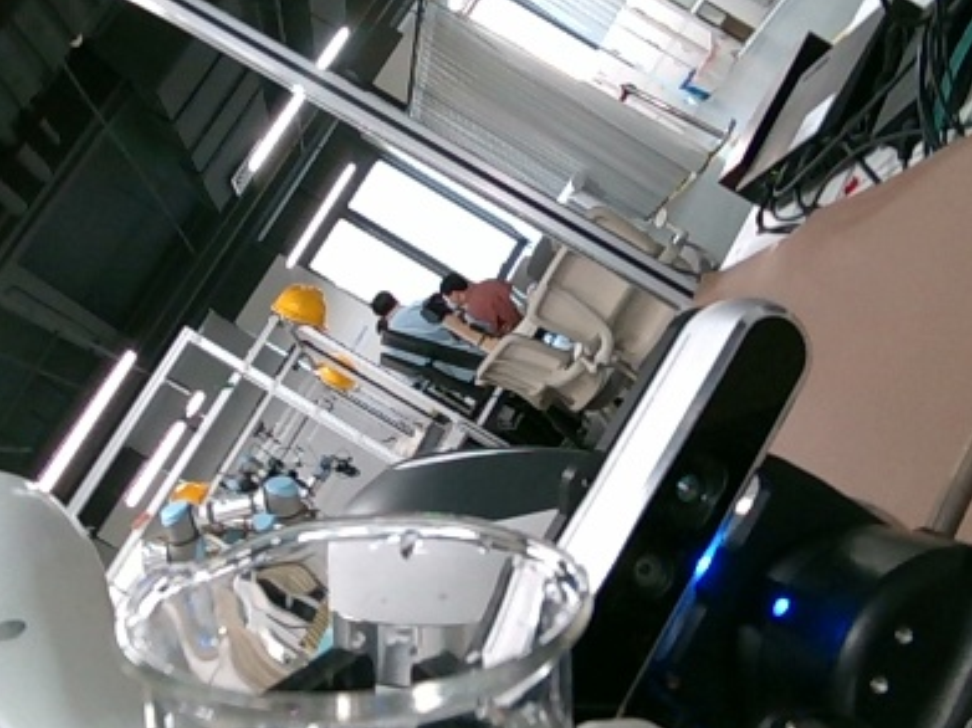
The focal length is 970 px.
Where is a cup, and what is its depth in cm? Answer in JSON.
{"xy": [443, 639], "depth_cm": 12.8}
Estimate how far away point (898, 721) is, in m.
0.17
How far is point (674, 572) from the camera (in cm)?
18.2
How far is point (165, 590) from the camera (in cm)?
11.5
